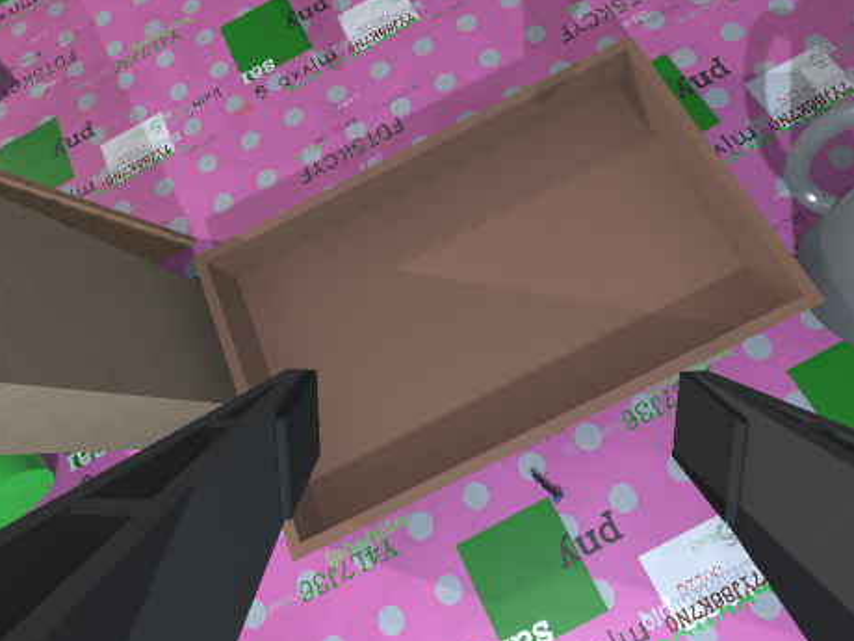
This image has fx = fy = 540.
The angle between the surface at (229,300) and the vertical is 0°.
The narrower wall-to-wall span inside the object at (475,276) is 15 centimetres.
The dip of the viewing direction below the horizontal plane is 74°.
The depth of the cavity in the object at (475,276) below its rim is 3 centimetres.
